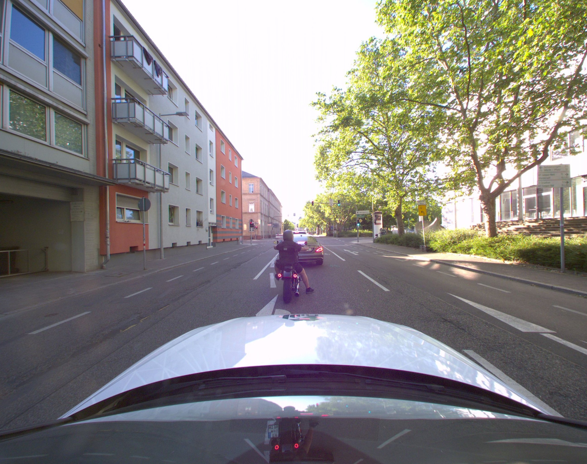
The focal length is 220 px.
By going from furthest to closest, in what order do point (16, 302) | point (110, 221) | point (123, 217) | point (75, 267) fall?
point (123, 217) > point (110, 221) > point (75, 267) > point (16, 302)

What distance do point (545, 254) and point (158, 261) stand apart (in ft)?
56.6

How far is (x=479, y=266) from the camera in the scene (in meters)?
8.88

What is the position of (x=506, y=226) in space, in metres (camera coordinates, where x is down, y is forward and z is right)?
(-0.36, 17.81, 16.93)

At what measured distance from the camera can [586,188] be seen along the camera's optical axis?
17020mm

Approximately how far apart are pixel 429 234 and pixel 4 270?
21972mm

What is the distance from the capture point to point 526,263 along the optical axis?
28.1 feet

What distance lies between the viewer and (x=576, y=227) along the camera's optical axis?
42.6 feet

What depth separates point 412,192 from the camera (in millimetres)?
20515

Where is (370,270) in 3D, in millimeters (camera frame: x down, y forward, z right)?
(1538, 8597, 2841)

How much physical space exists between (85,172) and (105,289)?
4.48 meters

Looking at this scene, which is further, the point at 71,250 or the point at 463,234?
the point at 463,234

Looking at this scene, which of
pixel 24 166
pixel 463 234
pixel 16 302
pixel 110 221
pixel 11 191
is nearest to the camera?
pixel 16 302

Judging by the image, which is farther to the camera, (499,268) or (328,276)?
(499,268)

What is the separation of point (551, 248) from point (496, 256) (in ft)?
6.47

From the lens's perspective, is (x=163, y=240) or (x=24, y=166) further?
(x=163, y=240)

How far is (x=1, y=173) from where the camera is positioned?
6602 mm

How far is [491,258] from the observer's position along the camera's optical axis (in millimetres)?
10157

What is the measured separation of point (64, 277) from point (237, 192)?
22.8 metres

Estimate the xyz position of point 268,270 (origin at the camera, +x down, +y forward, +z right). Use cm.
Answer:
(159, 887, -116)

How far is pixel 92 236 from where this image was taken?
915 cm

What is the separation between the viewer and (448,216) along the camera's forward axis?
107ft

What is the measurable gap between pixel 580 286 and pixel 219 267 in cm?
1189
